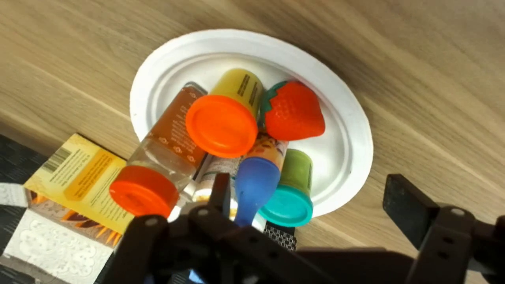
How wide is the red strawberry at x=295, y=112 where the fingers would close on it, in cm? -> About 4cm
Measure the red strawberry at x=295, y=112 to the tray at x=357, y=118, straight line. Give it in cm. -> About 5cm
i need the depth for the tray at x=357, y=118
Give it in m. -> About 0.21m
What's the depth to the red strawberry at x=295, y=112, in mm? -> About 203mm
